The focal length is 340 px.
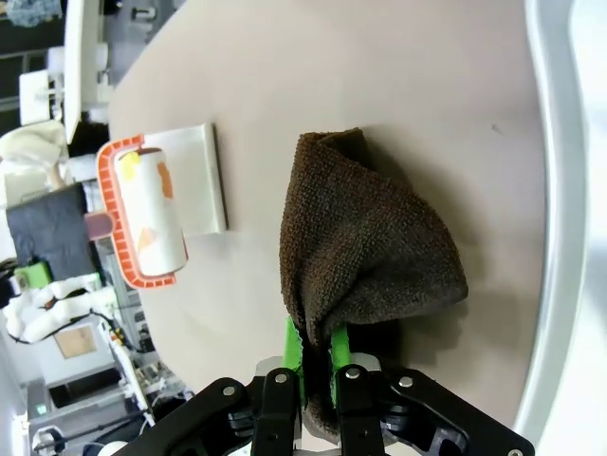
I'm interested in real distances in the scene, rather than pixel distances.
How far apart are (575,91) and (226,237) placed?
0.313m

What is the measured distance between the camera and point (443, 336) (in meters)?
0.181

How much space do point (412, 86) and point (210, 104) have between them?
0.716 feet

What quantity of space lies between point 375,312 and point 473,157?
89 mm

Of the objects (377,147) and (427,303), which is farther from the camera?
(377,147)

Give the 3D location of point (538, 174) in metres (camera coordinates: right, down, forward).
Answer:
(0.104, -0.027, 0.127)

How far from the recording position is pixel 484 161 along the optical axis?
0.146 m

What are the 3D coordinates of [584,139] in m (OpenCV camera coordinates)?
(0.115, -0.039, 0.104)

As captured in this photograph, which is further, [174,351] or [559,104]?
[174,351]

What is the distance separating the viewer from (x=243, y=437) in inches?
3.64

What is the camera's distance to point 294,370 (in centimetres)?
10.3

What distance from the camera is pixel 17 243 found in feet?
0.817

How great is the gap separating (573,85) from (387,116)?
102 millimetres

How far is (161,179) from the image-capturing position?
0.270 metres

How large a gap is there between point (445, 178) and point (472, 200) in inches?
0.73

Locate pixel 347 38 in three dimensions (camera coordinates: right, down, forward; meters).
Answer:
(0.026, -0.119, 0.186)

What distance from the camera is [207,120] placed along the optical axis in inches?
12.85

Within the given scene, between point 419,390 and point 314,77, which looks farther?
point 314,77

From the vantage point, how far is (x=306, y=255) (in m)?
0.133

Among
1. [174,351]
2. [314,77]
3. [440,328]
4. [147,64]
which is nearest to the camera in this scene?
[440,328]

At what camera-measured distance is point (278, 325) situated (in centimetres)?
30.6

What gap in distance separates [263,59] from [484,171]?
18.7 cm

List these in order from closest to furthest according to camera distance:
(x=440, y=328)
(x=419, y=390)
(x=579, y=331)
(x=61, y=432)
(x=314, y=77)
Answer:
(x=419, y=390) → (x=579, y=331) → (x=440, y=328) → (x=314, y=77) → (x=61, y=432)
